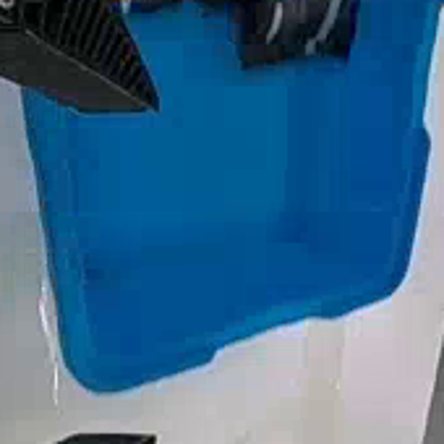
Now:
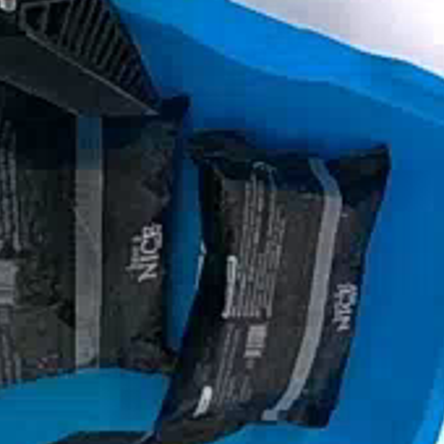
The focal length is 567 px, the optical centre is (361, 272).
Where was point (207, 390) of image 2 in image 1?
[282, 15]
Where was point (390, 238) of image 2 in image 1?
out of view
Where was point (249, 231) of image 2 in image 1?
out of view
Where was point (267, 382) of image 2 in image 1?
[320, 7]
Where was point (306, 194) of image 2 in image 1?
out of view
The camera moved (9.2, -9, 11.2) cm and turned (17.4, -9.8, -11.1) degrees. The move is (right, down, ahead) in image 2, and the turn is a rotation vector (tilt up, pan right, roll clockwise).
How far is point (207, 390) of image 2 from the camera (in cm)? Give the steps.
Match in image 1: (282, 15)
Lens distortion: small
Without the rotation = (282, 15) rotated by (-17.4, 9.8, 11.1) degrees = (413, 202)
Shift in x = 413 - 207 = 206 px
Pixels from centre = 413 - 361 = 52 px
Depth = (focal length * move right - pixels from centre * move ahead) / shift = (567 * 9.2 - 52 * 11.2) / 206 = (5216.4 - 582.4) / 206 = 4634 / 206 = 22.5 cm
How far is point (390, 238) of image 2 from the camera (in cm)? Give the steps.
Match in image 1: out of view, so can't triangulate
Depth ≈ 26.4 cm
